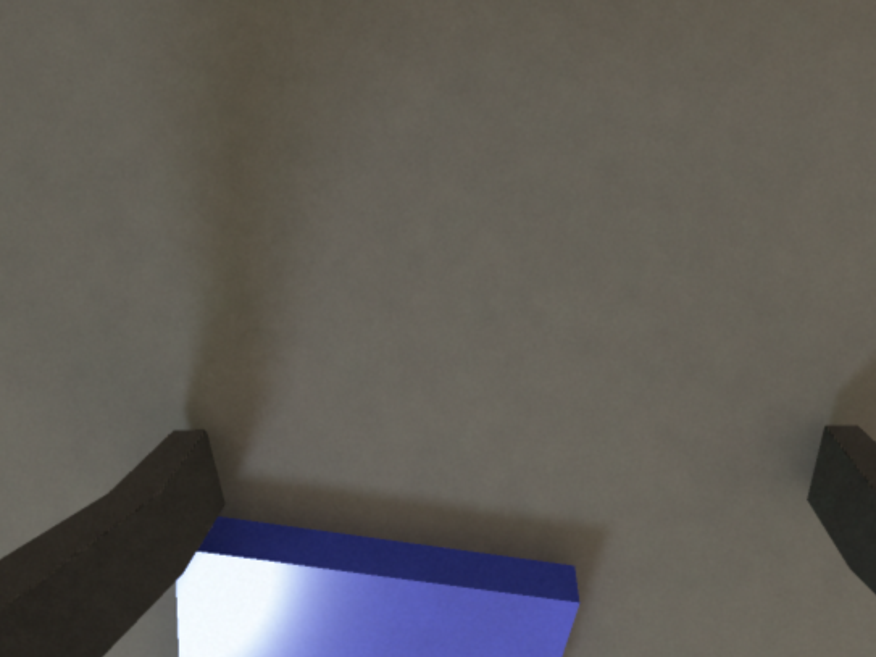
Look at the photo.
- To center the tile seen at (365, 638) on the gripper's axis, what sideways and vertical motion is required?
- Left by 0.027 m / down by 0.033 m
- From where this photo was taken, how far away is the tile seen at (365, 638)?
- 0.119 m
